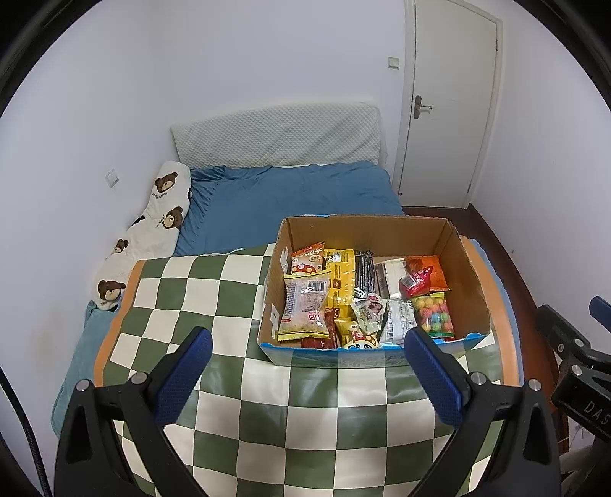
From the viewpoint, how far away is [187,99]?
47.68 inches

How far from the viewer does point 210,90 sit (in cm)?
120.0

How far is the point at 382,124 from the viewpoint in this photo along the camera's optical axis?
147.2 centimetres

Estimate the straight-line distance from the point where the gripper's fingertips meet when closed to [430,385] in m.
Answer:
0.076

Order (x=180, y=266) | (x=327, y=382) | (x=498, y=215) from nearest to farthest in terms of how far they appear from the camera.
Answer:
(x=327, y=382) < (x=180, y=266) < (x=498, y=215)

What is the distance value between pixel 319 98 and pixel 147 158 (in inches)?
48.15

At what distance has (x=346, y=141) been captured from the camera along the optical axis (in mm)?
1510

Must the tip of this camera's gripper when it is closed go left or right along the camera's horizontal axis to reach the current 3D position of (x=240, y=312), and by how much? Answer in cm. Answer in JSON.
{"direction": "left", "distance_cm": 12.3}

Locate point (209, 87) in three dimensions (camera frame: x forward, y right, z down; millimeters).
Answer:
(1181, -659, -1212)

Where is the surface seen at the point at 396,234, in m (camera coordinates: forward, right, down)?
(0.450, 0.188, -0.058)

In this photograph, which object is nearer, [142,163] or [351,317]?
[351,317]

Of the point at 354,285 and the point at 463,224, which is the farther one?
the point at 463,224

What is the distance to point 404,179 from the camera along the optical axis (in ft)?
6.013

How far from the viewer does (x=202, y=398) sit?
32.8cm

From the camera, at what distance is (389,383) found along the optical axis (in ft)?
1.096

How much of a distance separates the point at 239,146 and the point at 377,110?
1.034 m

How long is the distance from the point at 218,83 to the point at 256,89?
10.78 inches

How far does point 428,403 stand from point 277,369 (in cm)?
26.6

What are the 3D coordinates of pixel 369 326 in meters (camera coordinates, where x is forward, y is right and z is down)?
(0.366, 0.106, 0.105)

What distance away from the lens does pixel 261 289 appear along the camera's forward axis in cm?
45.6

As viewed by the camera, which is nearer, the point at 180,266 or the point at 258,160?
the point at 180,266

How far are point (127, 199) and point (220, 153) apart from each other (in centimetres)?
77.8

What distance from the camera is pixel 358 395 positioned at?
1.076 feet

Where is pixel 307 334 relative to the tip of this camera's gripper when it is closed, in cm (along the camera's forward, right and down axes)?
(23.7, 0.4, 8.1)

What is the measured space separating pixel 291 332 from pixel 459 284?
315 millimetres

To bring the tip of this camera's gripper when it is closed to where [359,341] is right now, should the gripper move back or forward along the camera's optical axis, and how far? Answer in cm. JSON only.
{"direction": "forward", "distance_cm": 21.6}

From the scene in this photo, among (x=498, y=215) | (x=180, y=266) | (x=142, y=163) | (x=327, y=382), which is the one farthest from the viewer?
(x=498, y=215)
